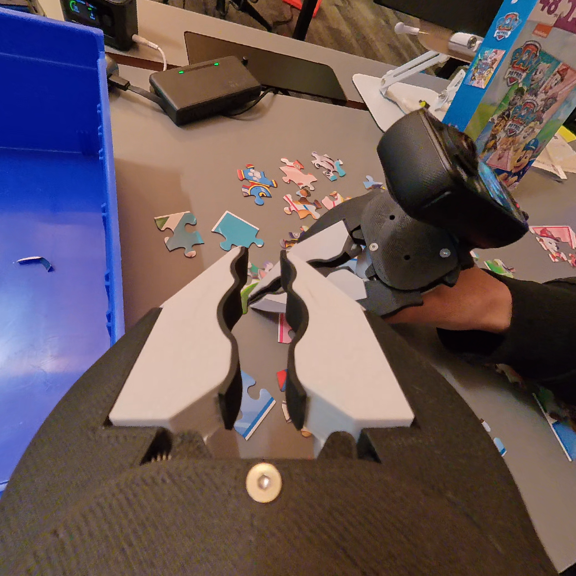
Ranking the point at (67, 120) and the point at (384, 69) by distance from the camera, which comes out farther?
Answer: the point at (384, 69)
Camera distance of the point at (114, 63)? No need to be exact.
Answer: 31 cm
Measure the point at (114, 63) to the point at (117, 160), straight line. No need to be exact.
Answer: 13 cm
